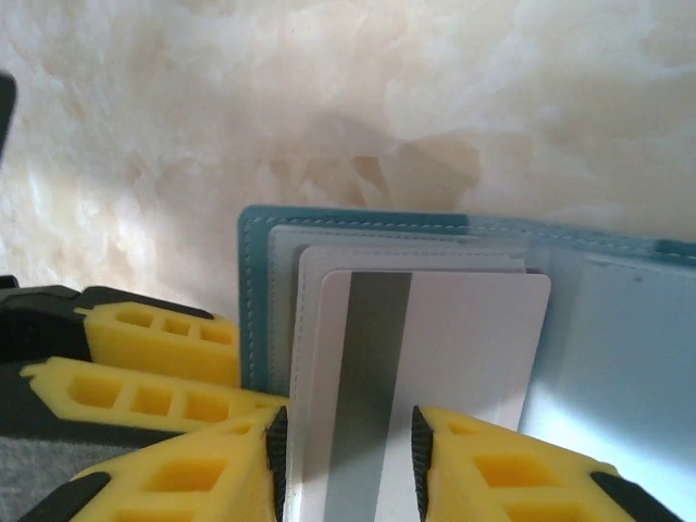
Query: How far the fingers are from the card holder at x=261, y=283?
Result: 40 mm
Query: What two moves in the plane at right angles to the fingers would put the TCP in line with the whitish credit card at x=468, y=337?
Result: 27 mm right, 15 mm up
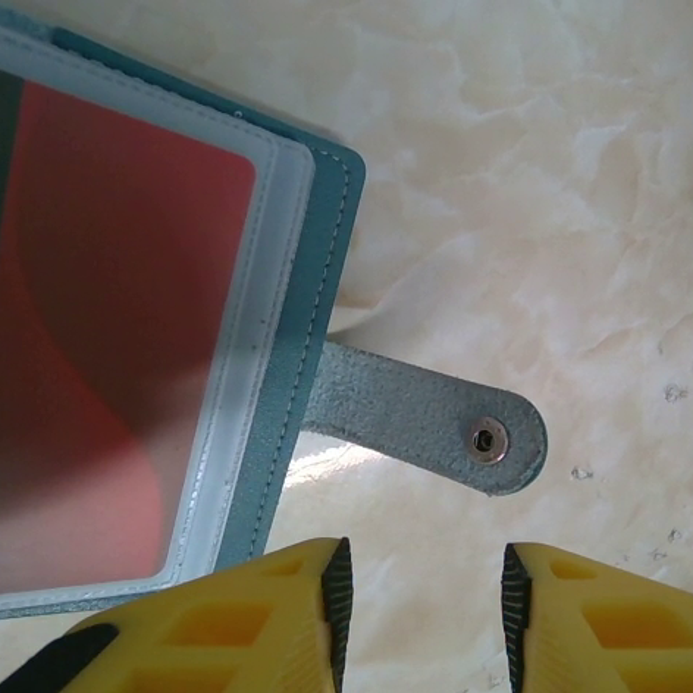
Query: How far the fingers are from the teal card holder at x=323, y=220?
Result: 71 mm
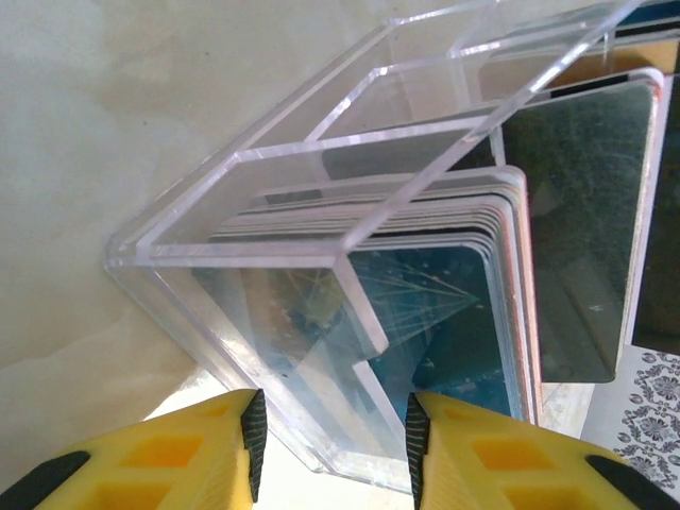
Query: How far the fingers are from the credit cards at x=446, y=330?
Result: 37 mm
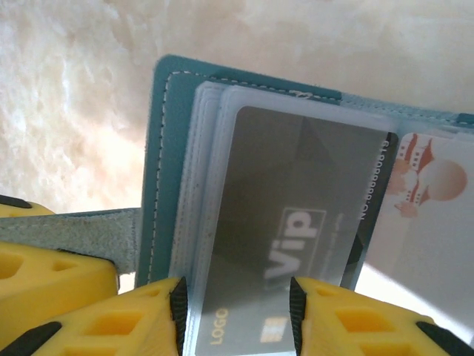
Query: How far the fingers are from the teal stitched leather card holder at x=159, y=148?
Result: 51 mm
